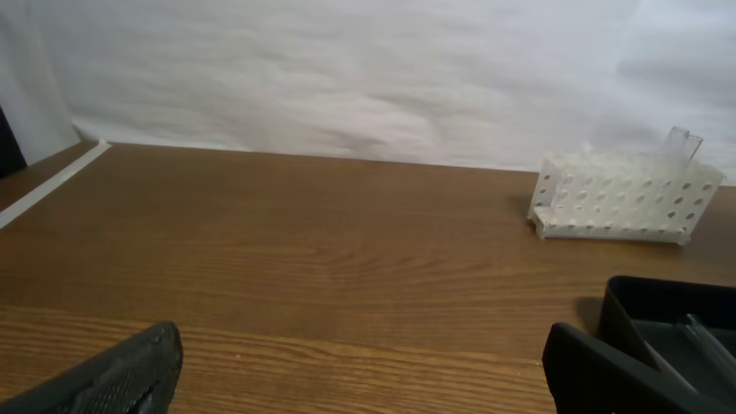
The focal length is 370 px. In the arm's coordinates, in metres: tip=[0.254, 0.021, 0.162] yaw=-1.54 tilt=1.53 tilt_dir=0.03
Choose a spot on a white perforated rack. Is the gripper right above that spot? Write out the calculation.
White perforated rack: pixel (610, 196)
Spot straight below the gripper: below the image
Error right in the image ≈ 0.271 m
Error up in the image ≈ 0.328 m
Image right, in the arm's axes = (cos(yaw), sin(yaw)) = (cos(-1.54), sin(-1.54)) = (0.031, -1.000)
Image up, in the arm's axes = (-sin(yaw), cos(yaw)) = (1.000, 0.031)
Move = error right × image right + error up × image up = 0.271 × (0.031, -1.000) + 0.328 × (1.000, 0.031) = (0.336, -0.261) m
Goal = tip + move = (0.254, 0.021) + (0.336, -0.261) = (0.590, -0.240) m
Length of the move = √(0.336² + (-0.261)²) = 0.425 m
Lined up (within 0.02 m)? 0.425 ≥ 0.02, so no
